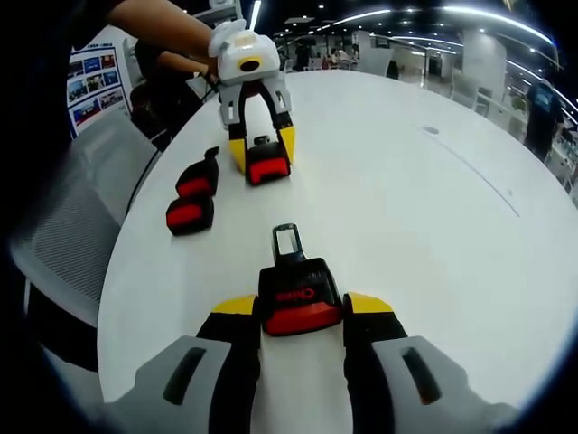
Give the depth of the spot at (176, 248) relative to the camera. Answer in inches.
=> 6.8
Give the depth of the spot at (297, 126) relative to the camera. Answer in inches.
=> 14.2
Give the depth of the spot at (385, 202) relative to the camera. Answer in inches.
=> 7.2
Give the depth of the spot at (451, 181) relative to the camera. Answer in inches.
=> 7.7
Give the depth of the spot at (293, 56) relative to the camera. Answer in inches.
=> 144.2
Give the depth of the spot at (159, 245) relative to the camera. Answer in inches.
=> 7.0
Please tell me the depth of the spot at (226, 163) as seen from the camera. Answer in inches.
=> 11.3
I'm wondering how far the spot at (385, 202) is from the spot at (159, 245). Answer in inches.
=> 10.0
